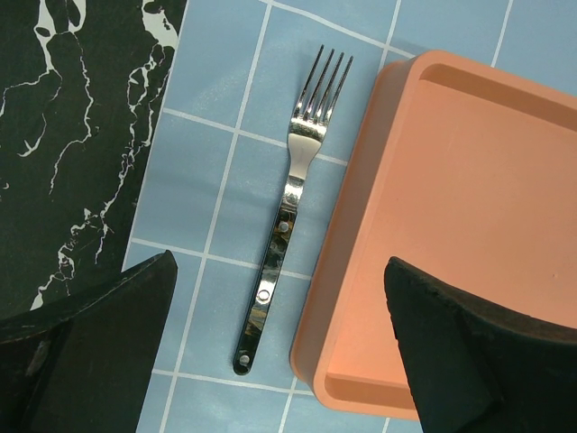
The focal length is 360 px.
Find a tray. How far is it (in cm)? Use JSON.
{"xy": [460, 185], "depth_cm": 23.9}
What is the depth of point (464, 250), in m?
0.246
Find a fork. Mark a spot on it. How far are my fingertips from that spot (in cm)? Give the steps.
Where the fingertips would meet: at (277, 263), depth ≈ 14.9 cm
Fork: at (309, 122), depth ≈ 22.6 cm
Forward = object depth − fingertip depth = 22.6 − 14.9 = 7.7 cm
Right of the fingertips ≈ 1.9 cm
Down from the fingertips ≈ -8.1 cm
Distance = √(forward² + right² + down²) = √(7.7² + 1.9² + (-8.1)²) = 11.3 cm
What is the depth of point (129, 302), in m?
0.107
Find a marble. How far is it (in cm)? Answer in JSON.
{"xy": [87, 63], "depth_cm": 20.2}
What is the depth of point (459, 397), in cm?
8.6
